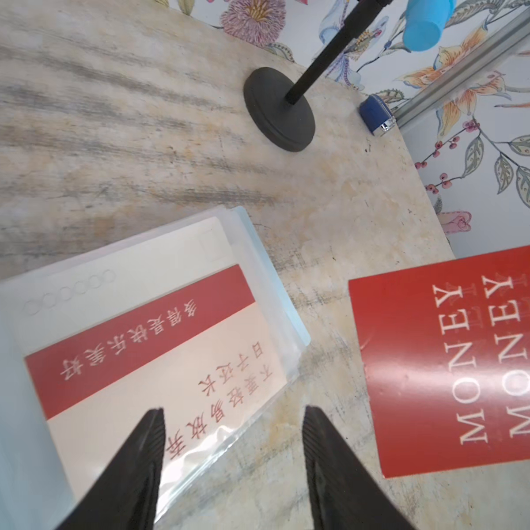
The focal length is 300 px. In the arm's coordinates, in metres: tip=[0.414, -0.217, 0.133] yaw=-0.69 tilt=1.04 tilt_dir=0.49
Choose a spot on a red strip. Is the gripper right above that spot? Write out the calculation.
Red strip: at (221, 295)
Spot straight below the gripper: (130, 419)
Gap right in the picture ≈ 0.043 m
Gap up in the picture ≈ 0.075 m
Picture right, in the arm's axes = (cos(yaw), sin(yaw)) = (cos(-0.69), sin(-0.69)) = (0.771, -0.637)
Picture up, in the arm's axes = (-sin(yaw), cos(yaw)) = (0.637, 0.771)
Move = gap right * picture right + gap up * picture up = 0.043 * (0.771, -0.637) + 0.075 * (0.637, 0.771) = (0.081, 0.030) m
New position = tip + move = (0.414, -0.217) + (0.081, 0.030) = (0.495, -0.187) m
Length of the move = sqrt(0.081^2 + 0.030^2) = 0.086 m
Lined up (within 0.02 m)? 0.086 >= 0.02, so no
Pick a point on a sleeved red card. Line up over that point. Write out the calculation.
Sleeved red card: at (506, 343)
Spot straight below the gripper: (130, 419)
Gap right in the picture ≈ 0.114 m
Gap up in the picture ≈ 0.030 m
Picture right, in the arm's axes = (cos(yaw), sin(yaw)) = (cos(-0.69), sin(-0.69)) = (0.771, -0.637)
Picture up, in the arm's axes = (-sin(yaw), cos(yaw)) = (0.637, 0.771)
Move = gap right * picture right + gap up * picture up = 0.114 * (0.771, -0.637) + 0.030 * (0.637, 0.771) = (0.107, -0.049) m
New position = tip + move = (0.414, -0.217) + (0.107, -0.049) = (0.521, -0.266) m
Length of the move = sqrt(0.107^2 + (-0.049)^2) = 0.118 m
Already lined up (within 0.02 m)? 0.118 >= 0.02, so no
